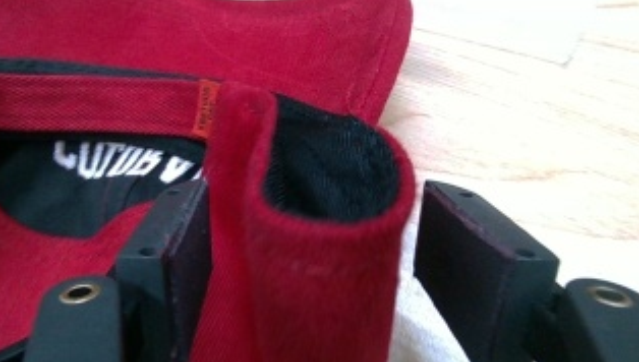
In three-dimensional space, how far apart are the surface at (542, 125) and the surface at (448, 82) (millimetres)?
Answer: approximately 37mm
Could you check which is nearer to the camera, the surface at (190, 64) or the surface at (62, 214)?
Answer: the surface at (62, 214)
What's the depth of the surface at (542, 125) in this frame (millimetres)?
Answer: approximately 162mm
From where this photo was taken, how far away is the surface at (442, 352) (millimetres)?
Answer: approximately 119mm
